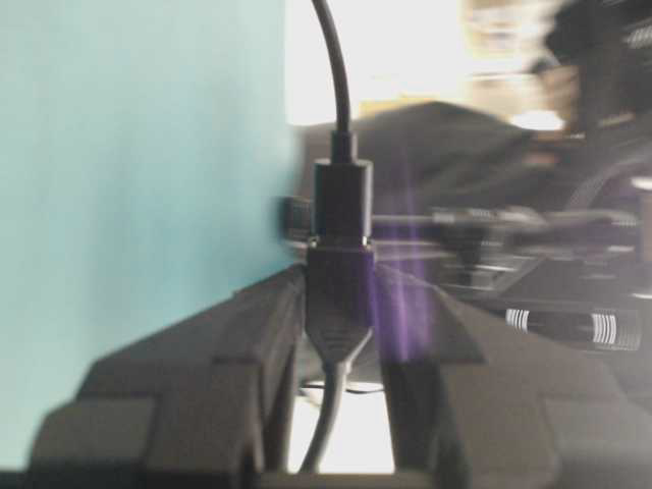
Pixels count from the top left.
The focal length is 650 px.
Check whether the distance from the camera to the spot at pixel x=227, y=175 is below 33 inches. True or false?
True
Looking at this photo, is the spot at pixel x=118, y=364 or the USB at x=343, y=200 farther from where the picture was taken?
The USB at x=343, y=200
